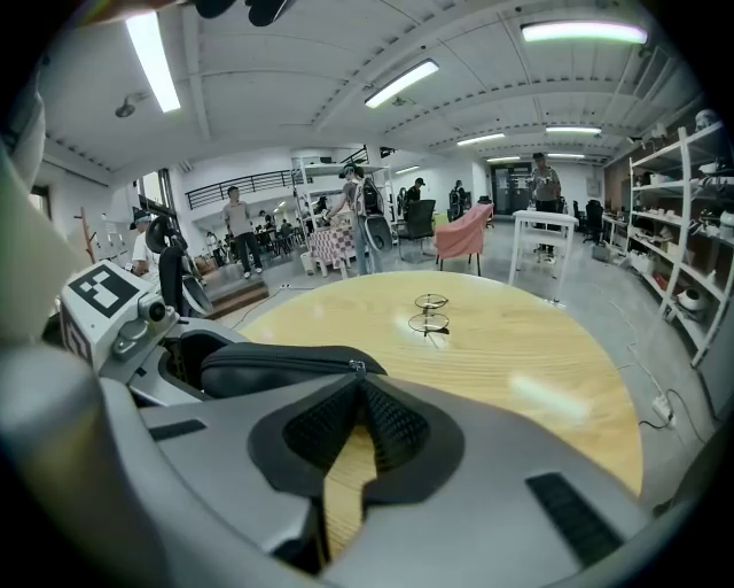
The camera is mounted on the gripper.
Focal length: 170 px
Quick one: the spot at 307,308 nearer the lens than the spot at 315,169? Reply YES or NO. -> YES
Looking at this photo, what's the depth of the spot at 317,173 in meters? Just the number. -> 2.84
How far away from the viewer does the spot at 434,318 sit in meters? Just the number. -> 0.26
